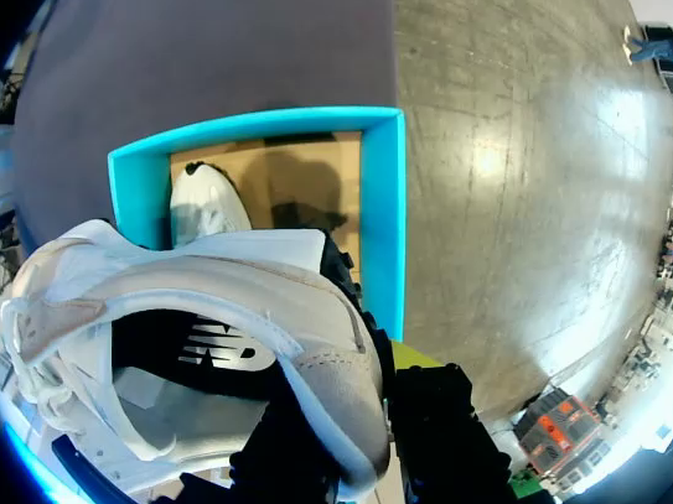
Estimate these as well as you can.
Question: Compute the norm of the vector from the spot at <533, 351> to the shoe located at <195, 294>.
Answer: 281.6 cm.

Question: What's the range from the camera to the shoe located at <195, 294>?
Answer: 8.0 cm.

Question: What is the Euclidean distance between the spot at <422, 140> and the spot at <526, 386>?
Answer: 299.4 cm.

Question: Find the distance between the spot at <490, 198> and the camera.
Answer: 124.7 cm.

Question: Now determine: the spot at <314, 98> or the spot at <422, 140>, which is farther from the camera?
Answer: The spot at <422, 140>.

